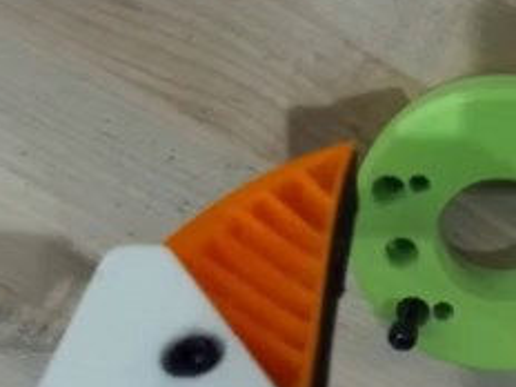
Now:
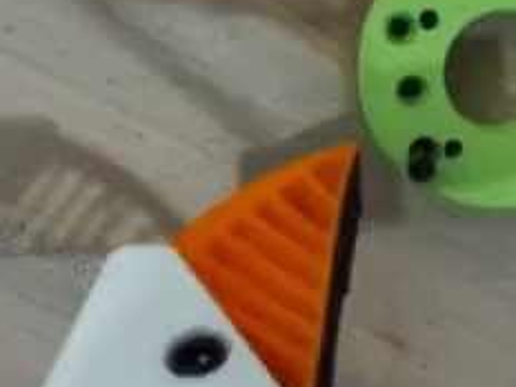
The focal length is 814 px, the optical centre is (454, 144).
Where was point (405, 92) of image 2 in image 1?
[395, 253]
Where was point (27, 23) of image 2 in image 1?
[39, 149]
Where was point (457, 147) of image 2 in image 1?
[447, 310]
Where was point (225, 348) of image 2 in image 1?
on the gripper
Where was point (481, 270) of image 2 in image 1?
out of view
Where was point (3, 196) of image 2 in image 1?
[27, 301]
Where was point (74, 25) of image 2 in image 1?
[82, 153]
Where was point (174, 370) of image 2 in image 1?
on the gripper
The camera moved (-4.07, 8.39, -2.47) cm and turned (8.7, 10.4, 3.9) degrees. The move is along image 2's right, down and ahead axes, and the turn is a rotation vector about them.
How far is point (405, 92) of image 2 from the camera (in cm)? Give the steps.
Match in image 1: (395, 253)
Lens distortion: small
With the camera's turn undone = (395, 253) rotated by (-8.7, -10.4, -3.9) degrees = (251, 397)
Disparity in y = 397 - 92 = 305 px
Pixels from centre = 397 - 144 = 253 px
Depth = (focal length * move down - pixels from centre * move ahead) / disparity = (814 * 8.39 - 253 * (-2.47)) / 305 = (6829.46 - (-624.91)) / 305 = 7454.37 / 305 = 24.4 cm
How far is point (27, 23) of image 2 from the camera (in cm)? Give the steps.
Match in image 1: (39, 149)
Lens distortion: small
With the camera's turn undone = (39, 149) rotated by (-8.7, -10.4, -3.9) degrees = (-172, 320)
Disparity in y = 320 - 23 = 297 px
Pixels from centre = 320 - 144 = 176 px
Depth = (focal length * move down - pixels from centre * move ahead) / disparity = (814 * 8.39 - 176 * (-2.47)) / 297 = (6829.46 - (-434.72)) / 297 = 7264.18 / 297 = 24.5 cm
